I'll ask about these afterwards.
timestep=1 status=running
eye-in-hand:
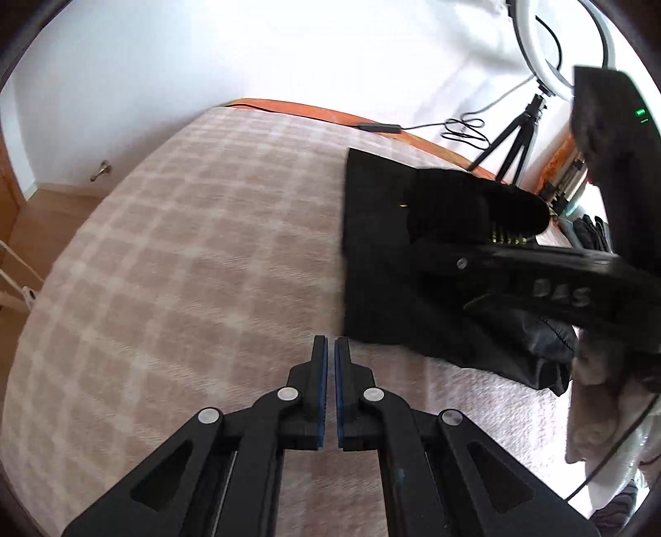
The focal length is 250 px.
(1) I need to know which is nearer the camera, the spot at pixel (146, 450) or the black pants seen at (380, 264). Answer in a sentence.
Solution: Out of the spot at pixel (146, 450) and the black pants seen at (380, 264), closest to the camera is the spot at pixel (146, 450).
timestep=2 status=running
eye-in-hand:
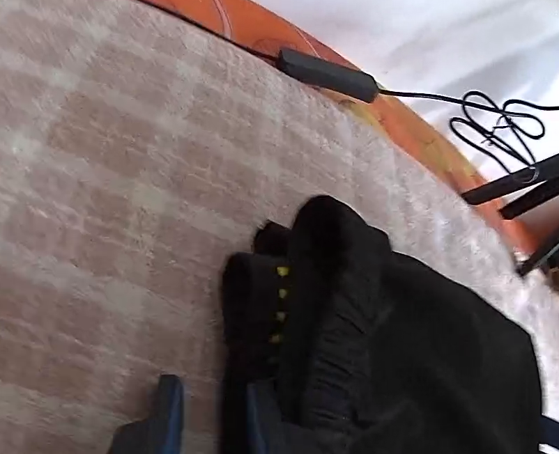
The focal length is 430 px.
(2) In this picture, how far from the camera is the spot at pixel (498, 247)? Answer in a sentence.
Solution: The spot at pixel (498, 247) is at a depth of 13.0 inches.
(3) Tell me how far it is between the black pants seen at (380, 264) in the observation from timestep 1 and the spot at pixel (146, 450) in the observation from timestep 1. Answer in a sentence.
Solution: The 3D distance between the black pants seen at (380, 264) in the observation from timestep 1 and the spot at pixel (146, 450) in the observation from timestep 1 comes to 7.0 inches.
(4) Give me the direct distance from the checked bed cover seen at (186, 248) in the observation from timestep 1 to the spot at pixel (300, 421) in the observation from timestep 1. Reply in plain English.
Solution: Straight-line distance, the checked bed cover seen at (186, 248) in the observation from timestep 1 to the spot at pixel (300, 421) in the observation from timestep 1: 5.4 inches.
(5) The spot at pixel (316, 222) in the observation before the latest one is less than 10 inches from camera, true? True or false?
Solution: True
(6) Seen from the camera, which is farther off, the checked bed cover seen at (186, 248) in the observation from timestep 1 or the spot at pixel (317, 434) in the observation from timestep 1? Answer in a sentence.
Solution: In terms of distance to the camera, between the checked bed cover seen at (186, 248) in the observation from timestep 1 and the spot at pixel (317, 434) in the observation from timestep 1 the larger belongs to the checked bed cover seen at (186, 248) in the observation from timestep 1.
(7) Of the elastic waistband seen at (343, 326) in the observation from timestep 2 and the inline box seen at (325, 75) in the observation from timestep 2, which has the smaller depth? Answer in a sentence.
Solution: Of the inline box seen at (325, 75) in the observation from timestep 2 and the elastic waistband seen at (343, 326) in the observation from timestep 2, the one nearer the lens is the elastic waistband.
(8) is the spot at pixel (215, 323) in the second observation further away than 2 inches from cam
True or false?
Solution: True
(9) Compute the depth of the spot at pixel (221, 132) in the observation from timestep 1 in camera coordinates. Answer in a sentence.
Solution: The spot at pixel (221, 132) in the observation from timestep 1 is at a depth of 9.9 inches.
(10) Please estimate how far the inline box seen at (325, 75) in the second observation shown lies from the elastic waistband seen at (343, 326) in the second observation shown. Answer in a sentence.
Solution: Between the inline box seen at (325, 75) in the second observation shown and the elastic waistband seen at (343, 326) in the second observation shown, the distance is 7.2 inches.
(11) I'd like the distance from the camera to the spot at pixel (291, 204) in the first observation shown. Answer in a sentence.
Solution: Judging by eye, the spot at pixel (291, 204) in the first observation shown is 7.7 inches from the camera.
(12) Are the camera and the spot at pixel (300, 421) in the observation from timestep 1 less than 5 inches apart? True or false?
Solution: True
